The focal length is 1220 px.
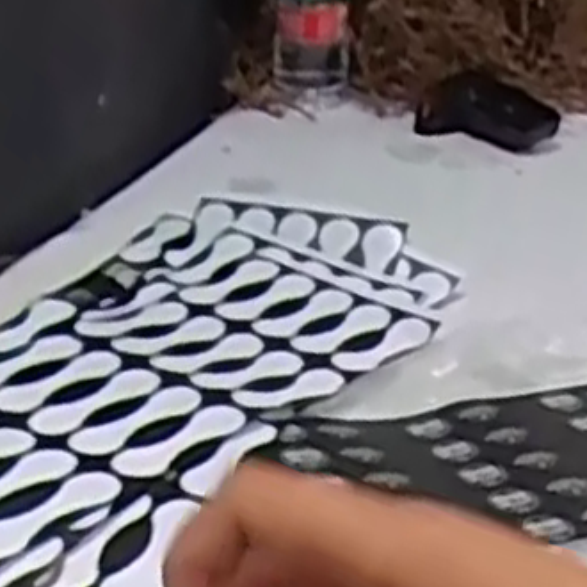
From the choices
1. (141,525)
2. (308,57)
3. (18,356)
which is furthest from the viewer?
(308,57)

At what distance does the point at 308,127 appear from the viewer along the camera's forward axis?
1064mm

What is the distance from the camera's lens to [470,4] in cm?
110.4

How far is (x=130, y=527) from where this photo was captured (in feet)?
1.69

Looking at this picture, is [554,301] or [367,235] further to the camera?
[554,301]

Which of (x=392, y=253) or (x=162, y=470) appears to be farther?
(x=392, y=253)

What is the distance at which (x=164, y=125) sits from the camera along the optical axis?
0.98 m

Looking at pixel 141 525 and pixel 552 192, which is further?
pixel 552 192

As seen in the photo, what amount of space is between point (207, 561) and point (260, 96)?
84.7cm

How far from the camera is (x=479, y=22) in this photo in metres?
1.10

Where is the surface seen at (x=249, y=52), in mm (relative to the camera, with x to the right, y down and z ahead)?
(-37, -205, 1088)

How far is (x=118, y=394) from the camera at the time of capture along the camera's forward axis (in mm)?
607

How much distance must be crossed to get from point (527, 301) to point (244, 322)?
428mm

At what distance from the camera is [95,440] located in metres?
0.57

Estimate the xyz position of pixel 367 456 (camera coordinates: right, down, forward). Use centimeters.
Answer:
(3.5, 7.7, 57.3)

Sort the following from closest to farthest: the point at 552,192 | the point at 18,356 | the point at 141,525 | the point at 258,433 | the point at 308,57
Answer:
1. the point at 141,525
2. the point at 258,433
3. the point at 18,356
4. the point at 552,192
5. the point at 308,57

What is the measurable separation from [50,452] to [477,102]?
60.9cm

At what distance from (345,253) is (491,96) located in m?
0.34

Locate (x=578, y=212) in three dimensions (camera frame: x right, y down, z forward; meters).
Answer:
(0.229, -0.064, 0.989)

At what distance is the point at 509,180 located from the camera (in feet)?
3.15

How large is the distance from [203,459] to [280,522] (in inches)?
11.44

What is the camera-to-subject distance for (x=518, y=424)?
615 millimetres
